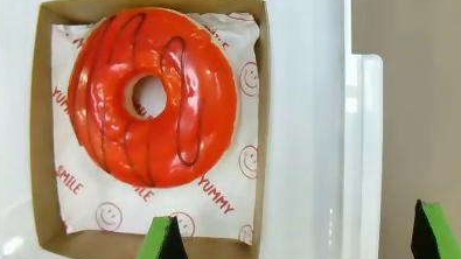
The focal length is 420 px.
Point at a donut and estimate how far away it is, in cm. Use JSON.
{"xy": [167, 149], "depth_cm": 19.7}
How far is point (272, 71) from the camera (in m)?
0.228
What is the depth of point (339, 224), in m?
0.222
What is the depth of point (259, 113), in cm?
21.9
